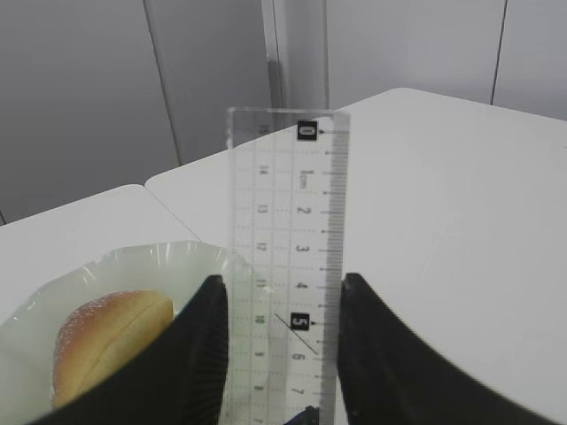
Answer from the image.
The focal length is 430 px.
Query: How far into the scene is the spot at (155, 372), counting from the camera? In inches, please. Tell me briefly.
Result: I'd say 2.9 in.
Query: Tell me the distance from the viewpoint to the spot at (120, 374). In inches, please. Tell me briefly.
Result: It's 2.9 in away.
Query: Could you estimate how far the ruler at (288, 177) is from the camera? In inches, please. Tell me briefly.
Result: About 4.5 in.
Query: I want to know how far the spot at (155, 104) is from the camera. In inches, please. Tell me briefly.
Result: Roughly 42.4 in from the viewpoint.
